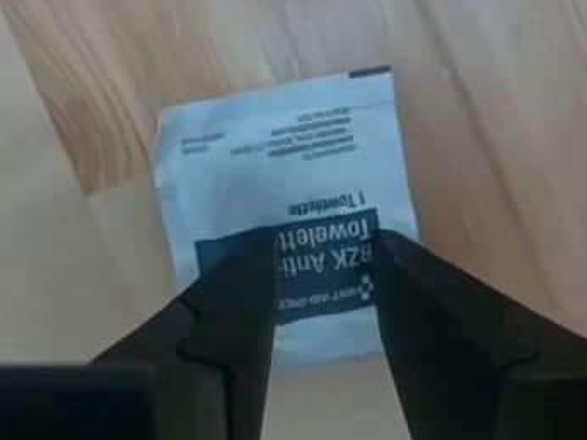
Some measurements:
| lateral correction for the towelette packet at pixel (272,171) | left |
